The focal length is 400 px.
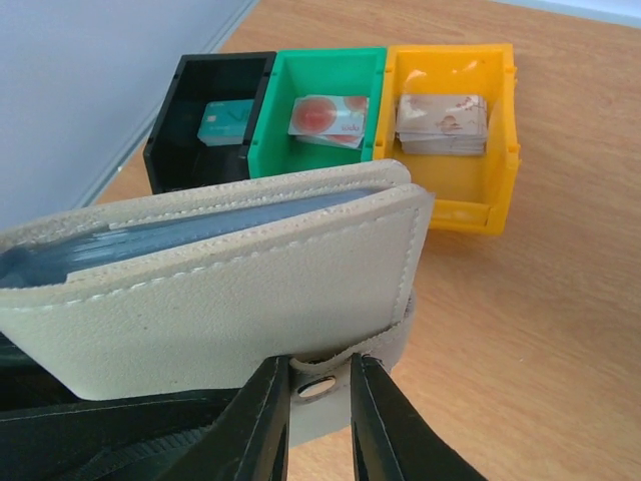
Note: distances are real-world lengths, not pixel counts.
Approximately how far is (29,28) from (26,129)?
0.377 ft

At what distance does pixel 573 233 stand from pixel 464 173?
0.117 m

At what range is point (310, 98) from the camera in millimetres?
463

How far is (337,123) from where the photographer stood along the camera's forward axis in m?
0.442

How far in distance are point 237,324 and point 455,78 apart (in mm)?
415

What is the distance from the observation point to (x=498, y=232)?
0.352m

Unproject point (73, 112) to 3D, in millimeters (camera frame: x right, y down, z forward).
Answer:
(-323, -165, 516)

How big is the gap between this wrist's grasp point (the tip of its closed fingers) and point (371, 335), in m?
0.016

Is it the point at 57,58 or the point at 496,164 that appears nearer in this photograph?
the point at 496,164

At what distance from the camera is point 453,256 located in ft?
1.254

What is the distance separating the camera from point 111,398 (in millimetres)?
83

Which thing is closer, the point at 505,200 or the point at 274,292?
the point at 274,292

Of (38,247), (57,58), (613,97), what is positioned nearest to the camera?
(38,247)

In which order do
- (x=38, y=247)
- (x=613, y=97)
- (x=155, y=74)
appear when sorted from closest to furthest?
(x=38, y=247)
(x=613, y=97)
(x=155, y=74)

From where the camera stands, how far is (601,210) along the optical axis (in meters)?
0.370

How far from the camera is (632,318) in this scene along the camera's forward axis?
0.330 meters

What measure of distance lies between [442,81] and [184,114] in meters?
0.294

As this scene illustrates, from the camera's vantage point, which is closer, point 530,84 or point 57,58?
point 530,84

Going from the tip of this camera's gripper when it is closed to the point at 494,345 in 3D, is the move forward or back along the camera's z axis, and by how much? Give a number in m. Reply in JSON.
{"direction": "forward", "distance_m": 0.248}

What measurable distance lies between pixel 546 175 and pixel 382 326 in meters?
0.379

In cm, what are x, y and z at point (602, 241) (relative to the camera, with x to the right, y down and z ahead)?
(26.3, 0.3, 35.9)

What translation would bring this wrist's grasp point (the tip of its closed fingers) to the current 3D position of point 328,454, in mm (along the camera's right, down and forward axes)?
(8, 152, 241)

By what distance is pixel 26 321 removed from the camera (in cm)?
6.0

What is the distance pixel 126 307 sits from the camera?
0.064 meters

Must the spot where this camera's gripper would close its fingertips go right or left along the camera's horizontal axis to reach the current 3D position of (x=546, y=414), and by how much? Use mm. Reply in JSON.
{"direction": "right", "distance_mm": 184}

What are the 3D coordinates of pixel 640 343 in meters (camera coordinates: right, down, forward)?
(0.266, 0.087, 0.321)

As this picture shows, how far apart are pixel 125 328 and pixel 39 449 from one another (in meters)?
0.033
